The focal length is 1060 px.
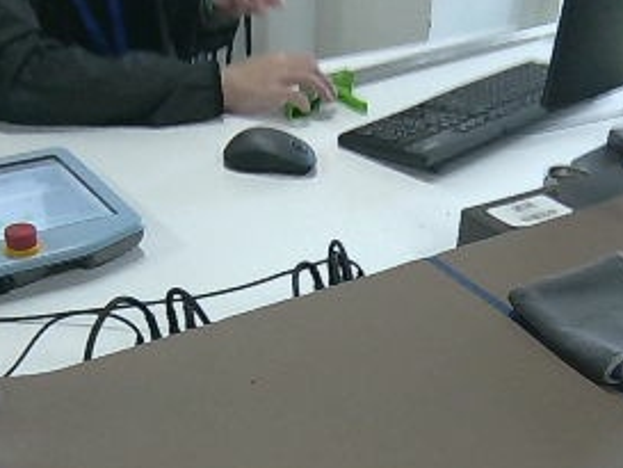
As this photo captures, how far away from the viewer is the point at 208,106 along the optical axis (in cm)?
136.4

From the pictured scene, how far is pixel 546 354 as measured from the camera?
29.09 inches

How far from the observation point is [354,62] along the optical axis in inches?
62.16

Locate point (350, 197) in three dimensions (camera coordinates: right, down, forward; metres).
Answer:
(0.044, -0.040, 1.193)

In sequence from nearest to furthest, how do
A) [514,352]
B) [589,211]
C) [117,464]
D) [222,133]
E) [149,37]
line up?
[117,464] → [514,352] → [589,211] → [222,133] → [149,37]

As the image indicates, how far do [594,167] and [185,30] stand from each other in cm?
67.7

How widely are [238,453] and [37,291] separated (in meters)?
0.41

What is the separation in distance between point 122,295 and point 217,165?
38.9cm

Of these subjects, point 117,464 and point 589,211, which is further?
point 589,211

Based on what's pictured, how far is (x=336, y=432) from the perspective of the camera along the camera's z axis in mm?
648

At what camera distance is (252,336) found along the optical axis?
2.432 ft

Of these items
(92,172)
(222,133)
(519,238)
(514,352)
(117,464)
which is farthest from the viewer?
(222,133)

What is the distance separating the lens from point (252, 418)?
0.66m

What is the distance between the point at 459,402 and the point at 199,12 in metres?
1.06

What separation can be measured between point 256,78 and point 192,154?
16.9 centimetres

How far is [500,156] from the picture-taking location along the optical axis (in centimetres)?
132.2

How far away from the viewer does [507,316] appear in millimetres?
781

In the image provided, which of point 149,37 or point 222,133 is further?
point 149,37

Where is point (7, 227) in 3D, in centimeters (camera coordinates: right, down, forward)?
(-27.3, -0.5, 98.3)

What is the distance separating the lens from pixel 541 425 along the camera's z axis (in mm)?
665

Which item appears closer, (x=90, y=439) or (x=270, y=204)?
(x=90, y=439)

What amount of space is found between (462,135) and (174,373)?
2.283 ft

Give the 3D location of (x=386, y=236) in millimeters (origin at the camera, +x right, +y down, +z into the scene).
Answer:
(79, 3, 1116)
